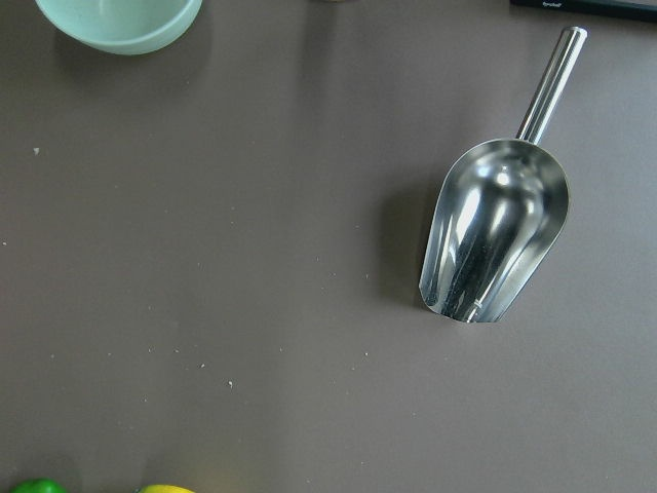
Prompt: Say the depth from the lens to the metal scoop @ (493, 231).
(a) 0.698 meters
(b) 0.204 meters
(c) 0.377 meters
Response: c

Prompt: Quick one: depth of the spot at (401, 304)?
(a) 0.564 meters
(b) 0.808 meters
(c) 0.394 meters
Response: c

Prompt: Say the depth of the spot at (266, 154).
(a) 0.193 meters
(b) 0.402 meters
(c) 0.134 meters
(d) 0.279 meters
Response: b

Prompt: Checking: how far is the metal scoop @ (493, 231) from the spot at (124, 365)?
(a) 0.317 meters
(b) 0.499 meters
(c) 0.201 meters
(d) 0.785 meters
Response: a

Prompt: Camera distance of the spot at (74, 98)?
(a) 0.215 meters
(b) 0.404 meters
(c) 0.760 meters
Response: b

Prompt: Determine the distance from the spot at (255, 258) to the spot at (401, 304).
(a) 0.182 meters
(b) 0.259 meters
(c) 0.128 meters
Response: c

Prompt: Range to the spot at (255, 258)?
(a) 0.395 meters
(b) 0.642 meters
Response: a

